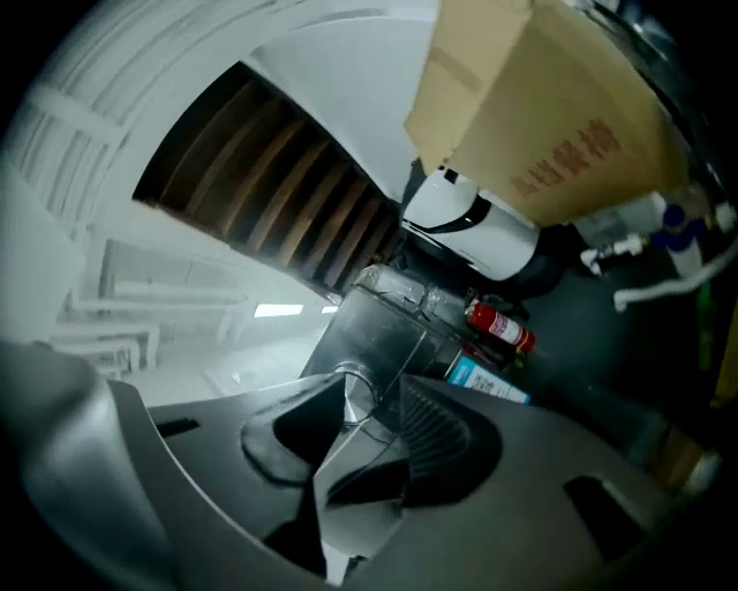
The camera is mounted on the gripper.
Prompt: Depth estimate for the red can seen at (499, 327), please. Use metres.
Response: 0.78

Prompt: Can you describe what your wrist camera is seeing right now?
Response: Past my dark gripper jaws there's a tilted view of a cluttered indoor space with a cardboard box, a red fire extinguisher, a metallic box, a white and black object, brown slats and a pale ceiling with pipes.

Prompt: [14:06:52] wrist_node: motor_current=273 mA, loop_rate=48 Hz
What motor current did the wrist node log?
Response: 273 mA.

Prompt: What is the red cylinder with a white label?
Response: A fire extinguisher.

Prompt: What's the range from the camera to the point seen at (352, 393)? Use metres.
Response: 0.16

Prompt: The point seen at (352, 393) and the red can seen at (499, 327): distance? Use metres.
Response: 0.93

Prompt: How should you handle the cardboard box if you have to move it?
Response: Grip it gently so it isn't crushed.

